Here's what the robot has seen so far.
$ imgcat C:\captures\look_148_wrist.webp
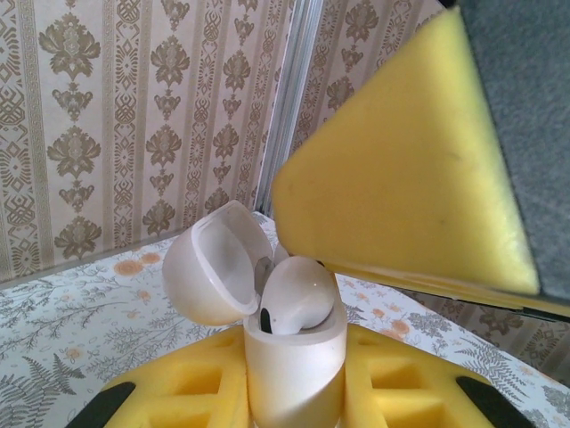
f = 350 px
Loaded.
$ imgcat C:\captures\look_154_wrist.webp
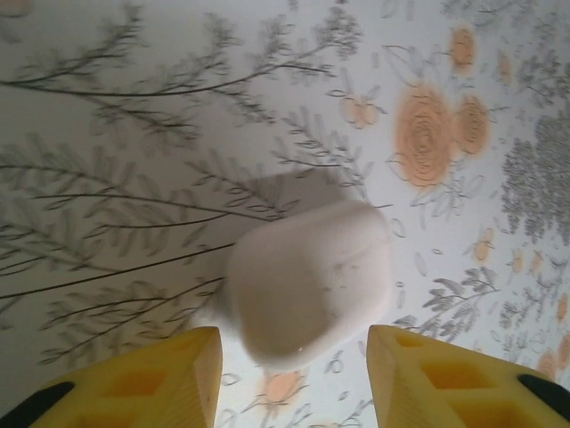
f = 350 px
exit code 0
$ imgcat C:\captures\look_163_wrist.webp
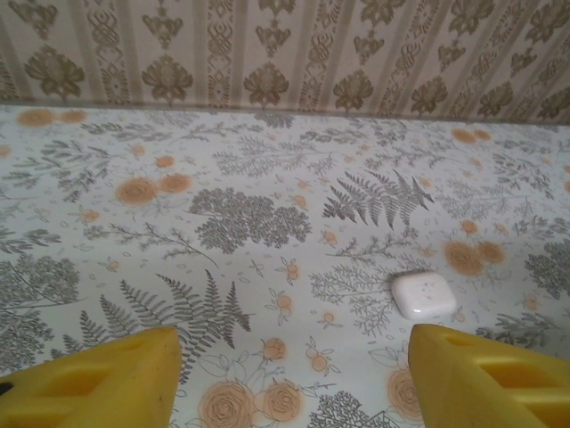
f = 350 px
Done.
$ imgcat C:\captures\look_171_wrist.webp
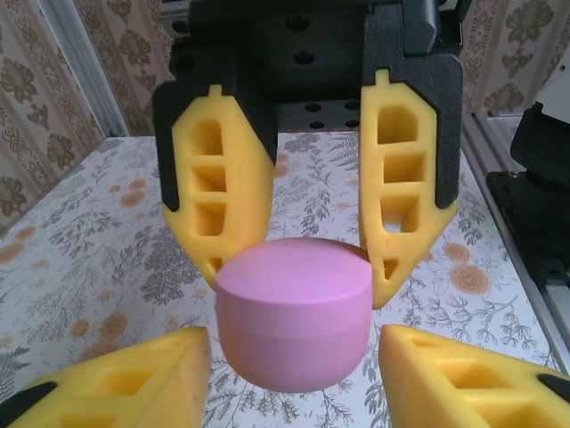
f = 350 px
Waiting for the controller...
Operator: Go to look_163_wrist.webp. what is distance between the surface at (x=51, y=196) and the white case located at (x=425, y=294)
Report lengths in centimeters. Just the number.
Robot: 38.2
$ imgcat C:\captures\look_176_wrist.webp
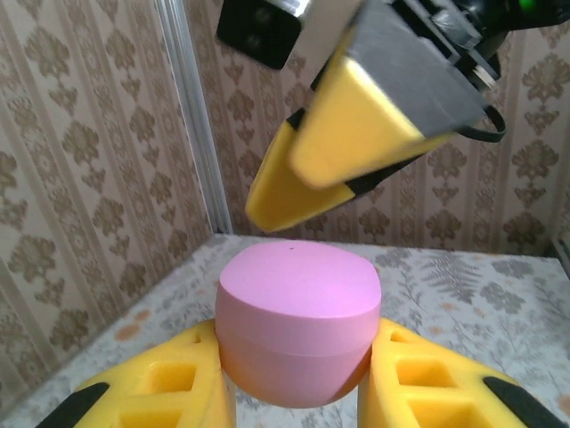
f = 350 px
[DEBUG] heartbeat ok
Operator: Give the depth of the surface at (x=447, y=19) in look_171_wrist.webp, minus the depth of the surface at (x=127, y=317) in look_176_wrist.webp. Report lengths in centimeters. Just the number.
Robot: -49.5
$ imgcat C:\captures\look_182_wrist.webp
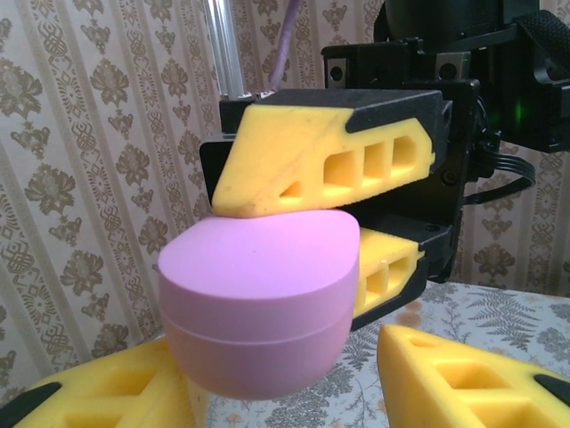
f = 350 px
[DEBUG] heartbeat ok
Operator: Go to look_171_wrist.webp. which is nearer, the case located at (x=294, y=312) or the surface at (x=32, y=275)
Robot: case located at (x=294, y=312)
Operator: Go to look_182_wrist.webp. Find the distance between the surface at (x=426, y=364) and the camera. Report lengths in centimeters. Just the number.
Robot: 6.9
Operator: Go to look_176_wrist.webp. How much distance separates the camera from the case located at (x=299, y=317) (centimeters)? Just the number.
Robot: 6.6
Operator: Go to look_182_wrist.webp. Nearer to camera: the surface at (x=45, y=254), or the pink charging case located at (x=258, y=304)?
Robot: pink charging case located at (x=258, y=304)
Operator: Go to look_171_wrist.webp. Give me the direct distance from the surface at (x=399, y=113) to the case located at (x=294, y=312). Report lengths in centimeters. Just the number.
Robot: 6.0
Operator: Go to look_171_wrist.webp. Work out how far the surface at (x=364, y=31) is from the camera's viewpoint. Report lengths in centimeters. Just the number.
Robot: 10.1
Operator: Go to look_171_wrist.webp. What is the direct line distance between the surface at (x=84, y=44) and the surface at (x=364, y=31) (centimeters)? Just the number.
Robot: 77.3
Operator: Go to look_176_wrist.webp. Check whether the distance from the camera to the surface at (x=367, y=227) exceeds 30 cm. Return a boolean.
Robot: True
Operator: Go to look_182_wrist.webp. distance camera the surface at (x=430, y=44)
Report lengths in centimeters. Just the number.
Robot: 17.4
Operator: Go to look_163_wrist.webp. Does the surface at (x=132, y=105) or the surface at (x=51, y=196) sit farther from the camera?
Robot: surface at (x=132, y=105)
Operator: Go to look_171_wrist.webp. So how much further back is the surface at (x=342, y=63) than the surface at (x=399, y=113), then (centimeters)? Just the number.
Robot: 2.2
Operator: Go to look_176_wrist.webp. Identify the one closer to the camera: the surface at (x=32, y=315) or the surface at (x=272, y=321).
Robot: surface at (x=272, y=321)
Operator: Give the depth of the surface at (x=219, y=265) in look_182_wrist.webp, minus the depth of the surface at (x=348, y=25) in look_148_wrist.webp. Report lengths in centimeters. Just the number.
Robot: -59.0
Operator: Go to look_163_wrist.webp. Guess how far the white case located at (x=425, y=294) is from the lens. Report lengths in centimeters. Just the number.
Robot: 32.1
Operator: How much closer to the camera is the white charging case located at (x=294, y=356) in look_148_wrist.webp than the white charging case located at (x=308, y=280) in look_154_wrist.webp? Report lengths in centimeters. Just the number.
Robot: 3.3
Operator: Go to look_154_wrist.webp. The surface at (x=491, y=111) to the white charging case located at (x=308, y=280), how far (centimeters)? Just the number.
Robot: 16.4
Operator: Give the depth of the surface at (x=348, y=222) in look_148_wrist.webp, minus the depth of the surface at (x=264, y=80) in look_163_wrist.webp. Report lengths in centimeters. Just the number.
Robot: -46.9
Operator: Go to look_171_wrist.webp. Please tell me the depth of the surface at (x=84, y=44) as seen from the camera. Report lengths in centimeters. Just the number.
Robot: 68.0
